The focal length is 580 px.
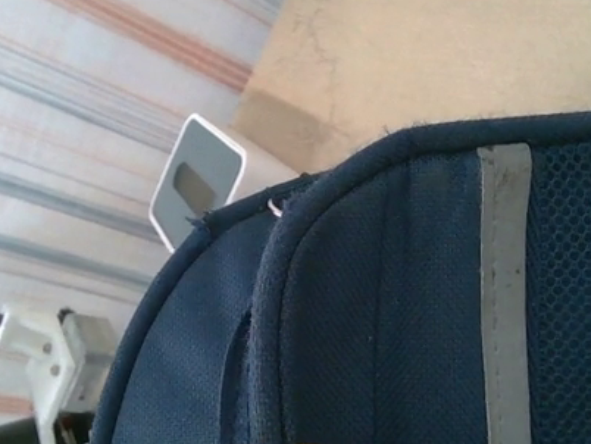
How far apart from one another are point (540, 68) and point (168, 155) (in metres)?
0.48

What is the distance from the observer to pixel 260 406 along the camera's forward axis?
8.4cm

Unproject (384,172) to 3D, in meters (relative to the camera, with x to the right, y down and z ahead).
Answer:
(0.016, -0.009, 0.106)

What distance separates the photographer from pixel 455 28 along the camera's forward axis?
41.6 centimetres

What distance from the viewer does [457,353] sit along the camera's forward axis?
0.364ft

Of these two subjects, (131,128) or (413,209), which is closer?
(413,209)

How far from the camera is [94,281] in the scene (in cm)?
74.0

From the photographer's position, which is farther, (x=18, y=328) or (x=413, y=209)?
(x=18, y=328)

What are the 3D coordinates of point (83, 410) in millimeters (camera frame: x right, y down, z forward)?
(-120, 107, 315)

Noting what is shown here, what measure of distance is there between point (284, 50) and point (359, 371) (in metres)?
0.56

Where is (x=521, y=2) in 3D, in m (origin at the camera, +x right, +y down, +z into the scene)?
(0.140, -0.136, 0.374)

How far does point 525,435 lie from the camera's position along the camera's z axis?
0.11 metres

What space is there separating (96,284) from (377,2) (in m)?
0.48

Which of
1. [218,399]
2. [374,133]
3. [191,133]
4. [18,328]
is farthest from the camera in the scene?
[191,133]

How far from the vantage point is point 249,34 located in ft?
2.34

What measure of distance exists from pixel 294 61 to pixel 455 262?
20.29 inches

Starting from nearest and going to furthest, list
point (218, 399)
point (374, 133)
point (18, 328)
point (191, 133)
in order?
1. point (218, 399)
2. point (18, 328)
3. point (374, 133)
4. point (191, 133)

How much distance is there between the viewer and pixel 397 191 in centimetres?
11.0

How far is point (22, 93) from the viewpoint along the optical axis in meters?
0.63

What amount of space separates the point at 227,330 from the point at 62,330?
22.6 centimetres

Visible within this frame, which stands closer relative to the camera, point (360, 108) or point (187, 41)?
point (360, 108)

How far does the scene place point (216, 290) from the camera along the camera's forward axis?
119mm

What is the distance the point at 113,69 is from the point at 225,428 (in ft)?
2.06
